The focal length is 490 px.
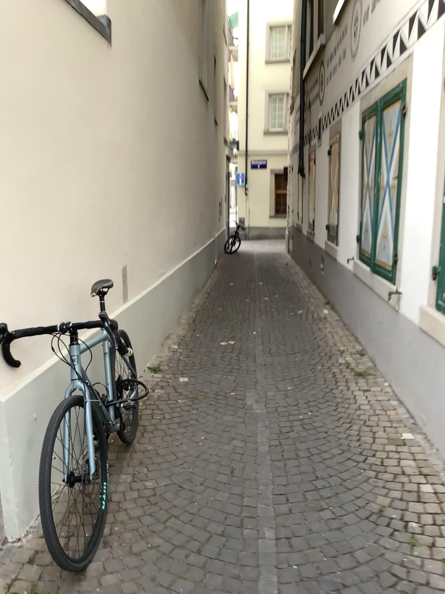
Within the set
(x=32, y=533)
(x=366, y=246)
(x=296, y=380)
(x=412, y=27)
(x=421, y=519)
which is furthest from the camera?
(x=366, y=246)

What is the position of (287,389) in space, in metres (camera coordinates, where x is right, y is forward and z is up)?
(0.52, 4.02, -0.77)

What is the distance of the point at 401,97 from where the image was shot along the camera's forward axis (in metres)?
3.74

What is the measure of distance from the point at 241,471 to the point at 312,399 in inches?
46.5

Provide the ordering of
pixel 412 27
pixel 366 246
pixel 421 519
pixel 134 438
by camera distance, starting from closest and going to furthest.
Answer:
1. pixel 421 519
2. pixel 134 438
3. pixel 412 27
4. pixel 366 246

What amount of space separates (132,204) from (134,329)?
3.43 feet

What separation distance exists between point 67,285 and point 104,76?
4.96 ft

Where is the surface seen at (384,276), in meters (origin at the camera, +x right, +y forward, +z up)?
(1.42, 4.34, 0.17)

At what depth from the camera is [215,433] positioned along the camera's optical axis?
3.25 metres

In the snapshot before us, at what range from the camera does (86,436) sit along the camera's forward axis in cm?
212

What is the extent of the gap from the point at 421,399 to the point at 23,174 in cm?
268

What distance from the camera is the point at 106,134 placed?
335cm

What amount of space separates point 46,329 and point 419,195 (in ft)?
8.34

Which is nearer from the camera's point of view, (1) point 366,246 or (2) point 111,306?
(2) point 111,306

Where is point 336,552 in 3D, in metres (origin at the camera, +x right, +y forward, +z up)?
(0.49, 2.14, -1.11)

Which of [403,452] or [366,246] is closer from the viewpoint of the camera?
[403,452]

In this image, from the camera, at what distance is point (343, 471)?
9.09 feet

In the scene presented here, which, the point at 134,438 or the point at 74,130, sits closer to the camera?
the point at 74,130

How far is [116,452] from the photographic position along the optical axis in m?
2.90

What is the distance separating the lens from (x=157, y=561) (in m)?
2.07

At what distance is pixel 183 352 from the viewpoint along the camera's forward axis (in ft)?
16.2

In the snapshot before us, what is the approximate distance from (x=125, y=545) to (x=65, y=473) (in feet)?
1.36

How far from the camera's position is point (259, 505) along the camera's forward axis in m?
2.48
